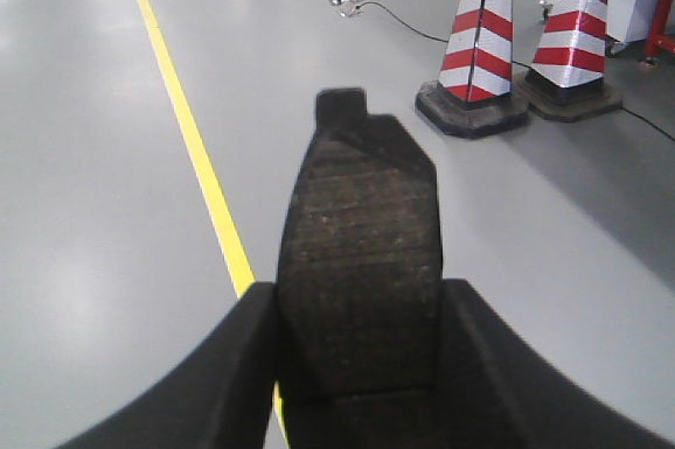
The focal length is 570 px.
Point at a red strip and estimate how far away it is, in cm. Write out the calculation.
Position in the image: (554, 55)
Endpoints: (536, 53), (604, 63)
Apparent span = √((604 - 536)² + (63 - 53)²) = 69 px
Physical span ≈ 24.7 cm
Depth = focal length × physical span / apparent span = 570 × 24.7 / 69 = 204.0 cm
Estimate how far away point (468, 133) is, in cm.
202.4
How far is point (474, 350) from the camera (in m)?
0.10
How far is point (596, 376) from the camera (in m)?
1.29
